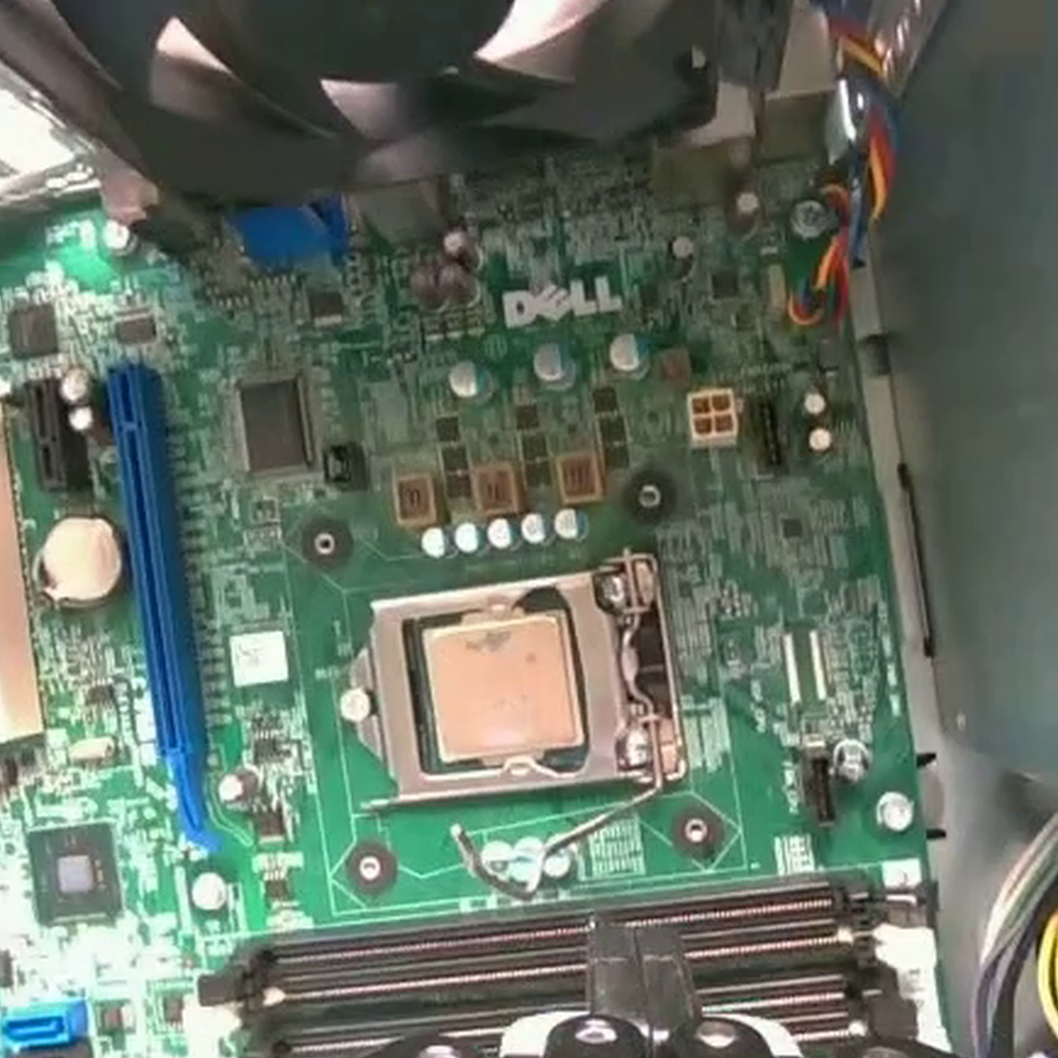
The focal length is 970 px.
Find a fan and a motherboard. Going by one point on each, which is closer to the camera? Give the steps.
Fan: at (237, 96), depth: about 15.3 cm
Motherboard: at (366, 615), depth: about 22.0 cm
Comparison: 15.3 < 22.0
Closer: fan
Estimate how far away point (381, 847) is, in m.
0.22
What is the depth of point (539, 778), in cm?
21.2
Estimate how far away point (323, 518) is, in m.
0.22
